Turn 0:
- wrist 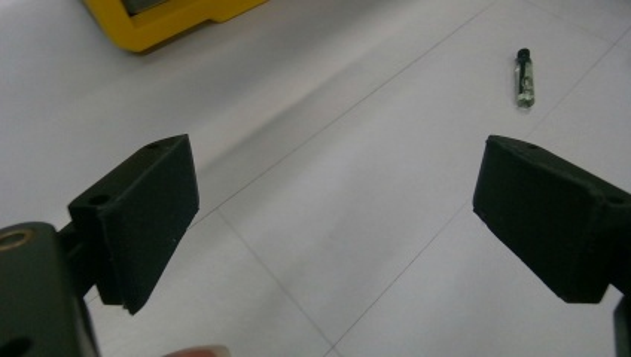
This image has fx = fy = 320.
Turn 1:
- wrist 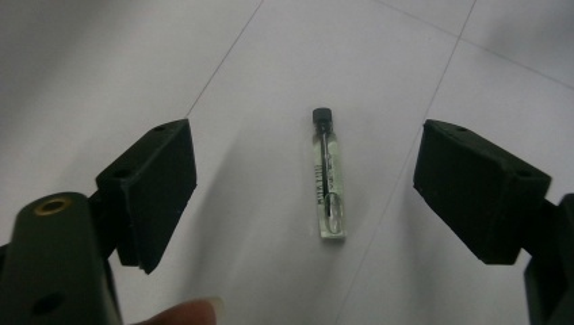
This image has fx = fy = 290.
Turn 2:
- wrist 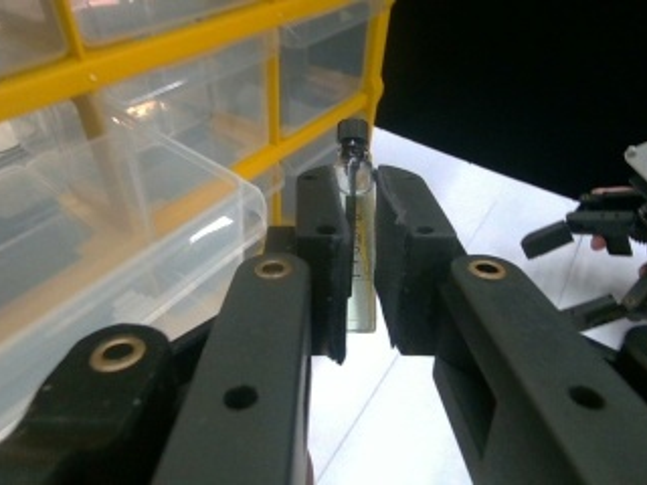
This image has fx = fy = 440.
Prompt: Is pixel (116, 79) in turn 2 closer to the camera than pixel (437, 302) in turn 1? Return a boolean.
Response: false

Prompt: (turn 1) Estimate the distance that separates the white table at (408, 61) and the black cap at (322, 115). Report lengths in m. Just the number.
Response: 0.051

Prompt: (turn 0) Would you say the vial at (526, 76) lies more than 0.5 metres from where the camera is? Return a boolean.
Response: false

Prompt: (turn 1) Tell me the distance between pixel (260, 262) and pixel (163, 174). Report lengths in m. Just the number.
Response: 0.052

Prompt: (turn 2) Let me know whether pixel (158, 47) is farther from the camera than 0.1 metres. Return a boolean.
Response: true

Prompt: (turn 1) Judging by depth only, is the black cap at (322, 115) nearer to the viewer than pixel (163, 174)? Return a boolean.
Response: false

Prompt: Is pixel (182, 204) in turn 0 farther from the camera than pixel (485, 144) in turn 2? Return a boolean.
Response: false

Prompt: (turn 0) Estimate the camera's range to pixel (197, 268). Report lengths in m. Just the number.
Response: 0.159

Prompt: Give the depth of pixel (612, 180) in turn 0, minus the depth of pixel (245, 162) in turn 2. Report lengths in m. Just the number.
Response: -0.110

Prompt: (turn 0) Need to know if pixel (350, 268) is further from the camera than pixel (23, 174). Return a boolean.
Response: false

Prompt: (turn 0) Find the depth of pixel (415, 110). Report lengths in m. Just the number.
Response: 0.211

